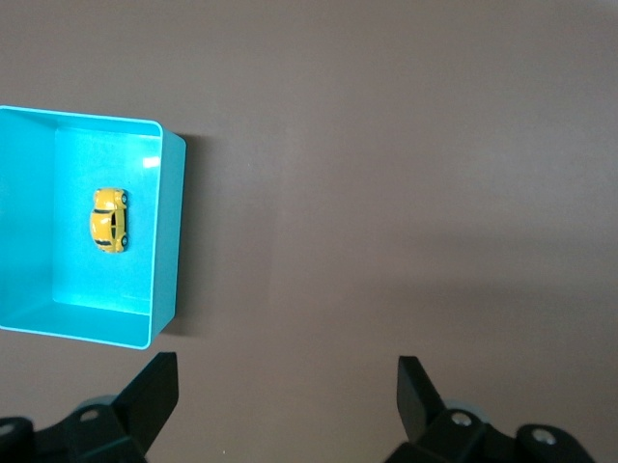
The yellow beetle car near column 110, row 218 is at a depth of 579 mm.
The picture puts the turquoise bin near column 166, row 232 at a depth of 544 mm.
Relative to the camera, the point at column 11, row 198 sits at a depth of 552 mm.
